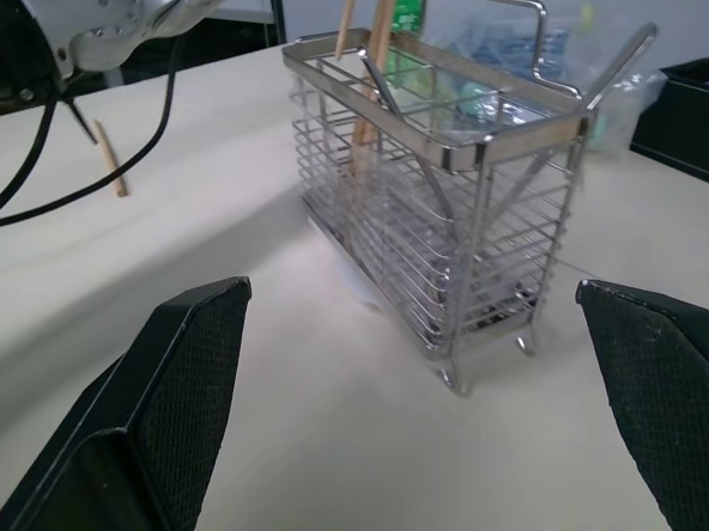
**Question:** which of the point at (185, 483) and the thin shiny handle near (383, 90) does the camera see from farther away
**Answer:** The thin shiny handle near (383, 90) is further away.

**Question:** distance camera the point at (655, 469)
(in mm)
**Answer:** The point at (655, 469) sits about 76 millimetres away.

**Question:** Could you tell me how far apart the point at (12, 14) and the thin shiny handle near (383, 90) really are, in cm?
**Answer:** The distance is about 17.3 centimetres.

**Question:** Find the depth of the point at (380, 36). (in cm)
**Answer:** Estimated at 34.0 centimetres.

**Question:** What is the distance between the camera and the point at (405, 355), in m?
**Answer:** Somewhere near 0.291 metres.

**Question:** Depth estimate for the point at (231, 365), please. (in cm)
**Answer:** The camera is 8.9 centimetres from the point at (231, 365).

